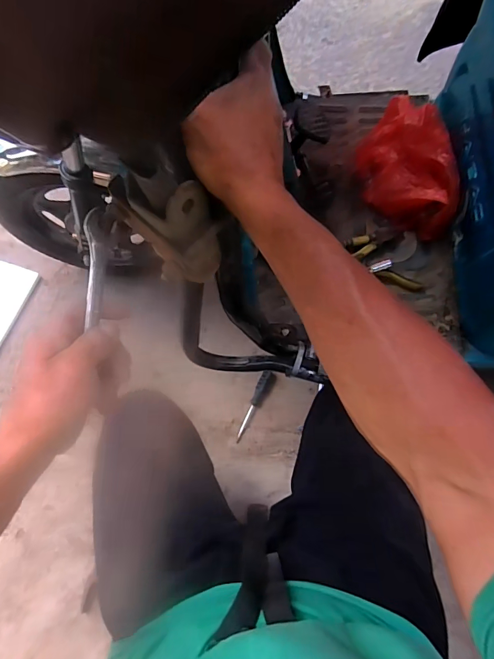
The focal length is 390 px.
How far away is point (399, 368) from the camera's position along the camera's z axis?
25.3 centimetres

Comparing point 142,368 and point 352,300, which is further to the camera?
point 142,368

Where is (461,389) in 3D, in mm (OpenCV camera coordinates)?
(136, 38, 244)

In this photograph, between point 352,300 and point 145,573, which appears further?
point 145,573

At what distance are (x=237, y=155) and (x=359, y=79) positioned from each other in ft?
4.631

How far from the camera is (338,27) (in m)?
1.425

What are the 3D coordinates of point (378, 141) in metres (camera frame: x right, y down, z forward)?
(0.275, -0.394, 0.808)

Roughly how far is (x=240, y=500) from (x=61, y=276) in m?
0.828

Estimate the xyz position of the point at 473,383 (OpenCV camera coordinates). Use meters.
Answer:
(0.145, 0.035, 0.248)

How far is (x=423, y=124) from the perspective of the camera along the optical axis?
2.346ft

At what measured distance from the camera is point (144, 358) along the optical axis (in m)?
1.109

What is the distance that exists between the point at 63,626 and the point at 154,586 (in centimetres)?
41.7

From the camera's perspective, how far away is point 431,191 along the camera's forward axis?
2.347ft

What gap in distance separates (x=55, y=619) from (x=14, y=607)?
0.298ft

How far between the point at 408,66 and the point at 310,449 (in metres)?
1.421

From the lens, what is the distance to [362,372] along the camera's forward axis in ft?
0.906

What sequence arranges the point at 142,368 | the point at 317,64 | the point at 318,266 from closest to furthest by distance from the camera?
the point at 318,266
the point at 142,368
the point at 317,64

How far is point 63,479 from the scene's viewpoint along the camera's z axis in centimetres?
86.3

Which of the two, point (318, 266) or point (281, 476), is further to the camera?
point (281, 476)

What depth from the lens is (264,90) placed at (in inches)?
11.61

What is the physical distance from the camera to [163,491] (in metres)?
0.564

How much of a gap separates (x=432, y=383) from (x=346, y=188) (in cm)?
70.9

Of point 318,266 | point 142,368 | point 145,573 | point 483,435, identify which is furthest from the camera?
point 142,368
